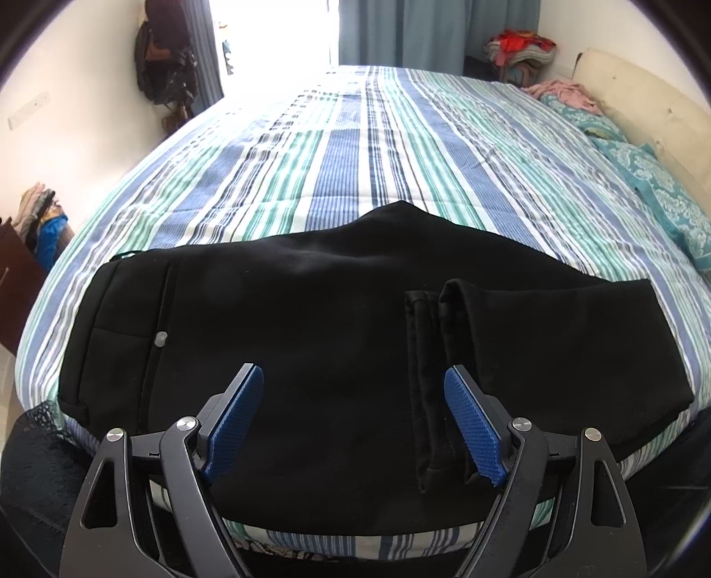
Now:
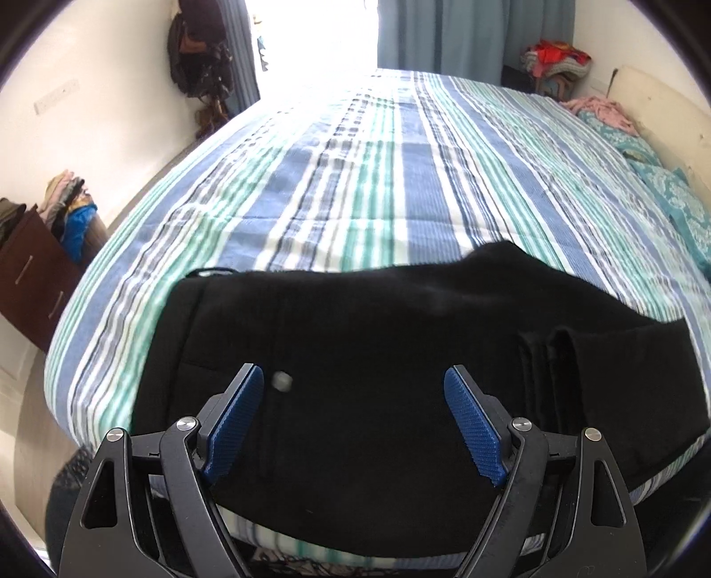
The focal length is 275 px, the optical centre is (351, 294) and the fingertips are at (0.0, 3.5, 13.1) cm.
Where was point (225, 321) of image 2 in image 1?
[128, 291]
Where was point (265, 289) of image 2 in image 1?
[158, 262]
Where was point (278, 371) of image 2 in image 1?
[160, 331]
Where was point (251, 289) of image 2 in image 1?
[148, 263]
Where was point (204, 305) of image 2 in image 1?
[114, 280]
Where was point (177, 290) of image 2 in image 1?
[99, 271]
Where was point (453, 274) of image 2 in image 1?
[337, 237]
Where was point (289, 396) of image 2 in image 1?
[163, 351]
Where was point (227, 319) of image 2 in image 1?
[129, 289]
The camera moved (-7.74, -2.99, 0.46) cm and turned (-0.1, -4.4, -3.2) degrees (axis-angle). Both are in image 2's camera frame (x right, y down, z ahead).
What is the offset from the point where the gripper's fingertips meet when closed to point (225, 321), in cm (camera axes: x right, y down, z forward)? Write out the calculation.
In image 1: (128, 291)
Lens distortion: too large to triangulate
Depth by eye ≈ 16.9 cm
Right of the camera ≈ -8.4 cm
Down from the camera ≈ 1.8 cm
From the fingertips = (right, down, depth) - fingertips = (-8.4, 1.8, 16.9) - (0.0, 3.5, 13.1) = (-8.4, -1.7, 3.8) cm
If I closed now, would that point be between the fingertips? no
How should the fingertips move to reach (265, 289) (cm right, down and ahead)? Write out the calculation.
In image 1: (158, 262)
Lens distortion: too large to triangulate
Depth by eye ≈ 18.2 cm
Right of the camera ≈ -5.9 cm
Down from the camera ≈ -0.3 cm
From the fingertips = (right, down, depth) - fingertips = (-5.9, -0.3, 18.2) - (0.0, 3.5, 13.1) = (-5.9, -3.8, 5.1) cm
If I closed now, would that point be between the fingertips? no
